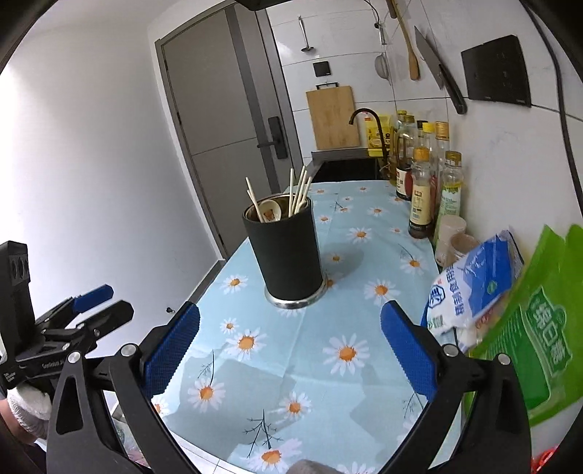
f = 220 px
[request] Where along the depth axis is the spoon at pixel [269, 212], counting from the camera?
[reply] About 38.4 cm
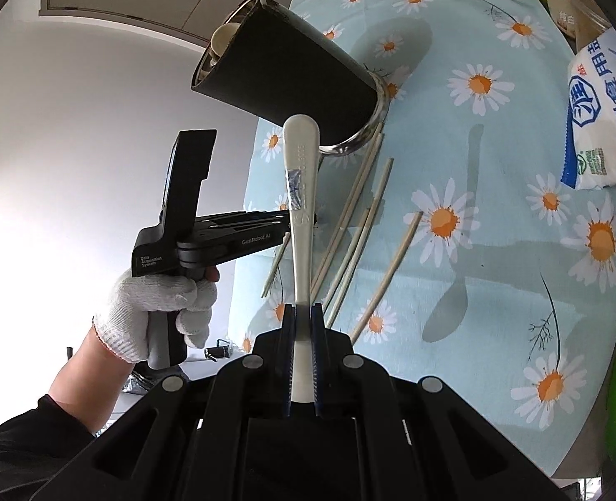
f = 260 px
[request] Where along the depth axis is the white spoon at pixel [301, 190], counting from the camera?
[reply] About 10.7 cm
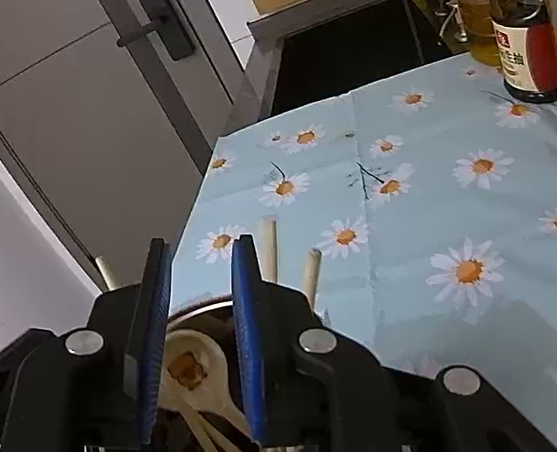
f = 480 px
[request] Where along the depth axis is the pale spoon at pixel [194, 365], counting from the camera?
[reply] About 22.2 cm
